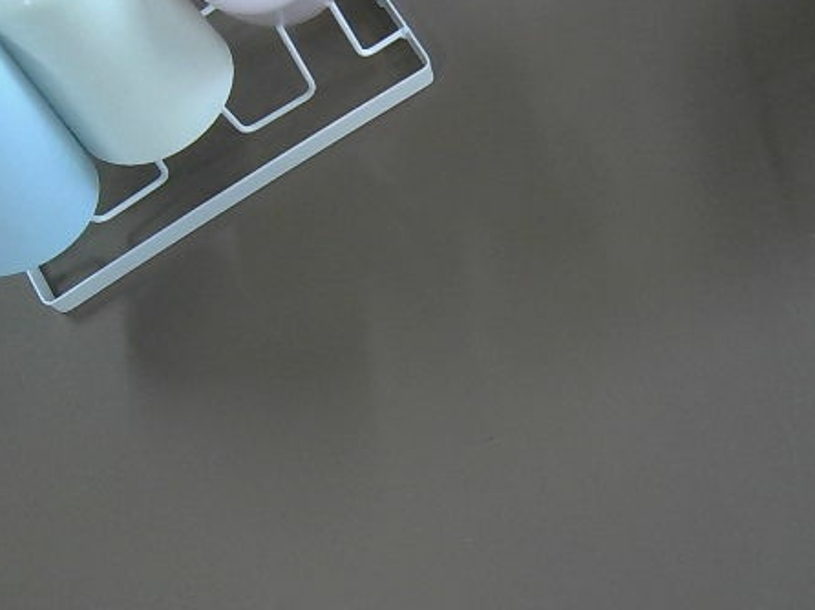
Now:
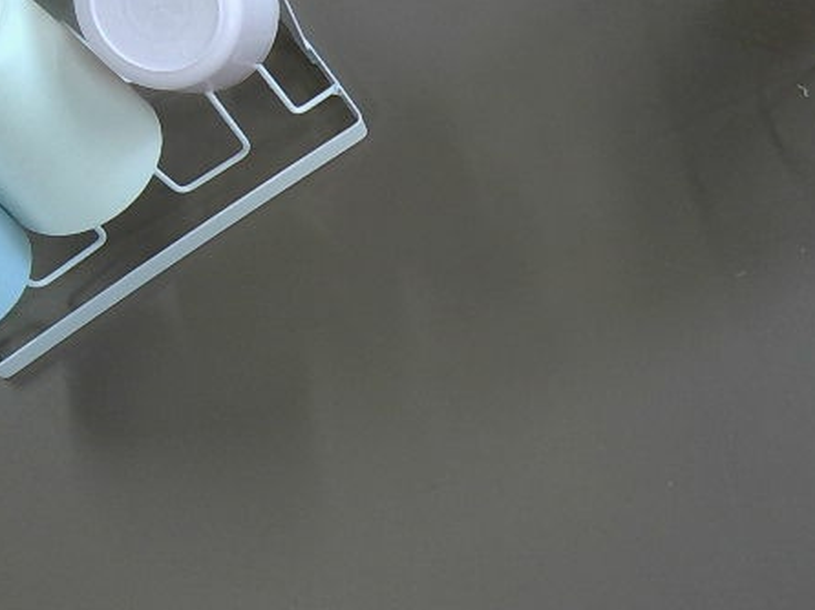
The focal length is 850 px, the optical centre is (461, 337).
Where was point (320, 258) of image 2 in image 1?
[382, 204]
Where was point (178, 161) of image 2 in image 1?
[244, 100]
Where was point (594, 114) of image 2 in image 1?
[668, 67]
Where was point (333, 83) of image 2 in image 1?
[401, 26]
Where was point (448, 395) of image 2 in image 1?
[508, 347]
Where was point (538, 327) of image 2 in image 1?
[602, 282]
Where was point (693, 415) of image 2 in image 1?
[760, 377]
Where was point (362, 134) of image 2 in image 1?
[429, 79]
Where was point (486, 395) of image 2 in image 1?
[547, 349]
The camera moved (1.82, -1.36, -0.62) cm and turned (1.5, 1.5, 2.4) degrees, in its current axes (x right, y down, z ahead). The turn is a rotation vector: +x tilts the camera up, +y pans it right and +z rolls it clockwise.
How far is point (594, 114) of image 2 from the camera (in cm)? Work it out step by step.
Same point in image 1: (668, 67)
Lens distortion: small
Corrected for the turn = (668, 67) rotated by (-1.5, -1.5, -2.4) degrees = (632, 85)
Parallax in x = 632 − 594 = 38 px
Pixels from centre = 632 − 461 = 171 px
Depth = (focal length × move right − pixels from centre × move ahead) / parallax = (850 × 1.82 − 171 × (-0.62)) / 38 = (1547 − (-106.02)) / 38 = 1653.02 / 38 = 43.5 cm
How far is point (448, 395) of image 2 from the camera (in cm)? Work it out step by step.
Same point in image 1: (508, 347)
Lens distortion: small
Corrected for the turn = (508, 347) rotated by (-1.5, -1.5, -2.4) degrees = (487, 368)
Parallax in x = 487 − 448 = 39 px
Pixels from centre = 487 − 461 = 26 px
Depth = (focal length × move right − pixels from centre × move ahead) / parallax = (850 × 1.82 − 26 × (-0.62)) / 39 = (1547 − (-16.12)) / 39 = 1563.12 / 39 = 40.1 cm
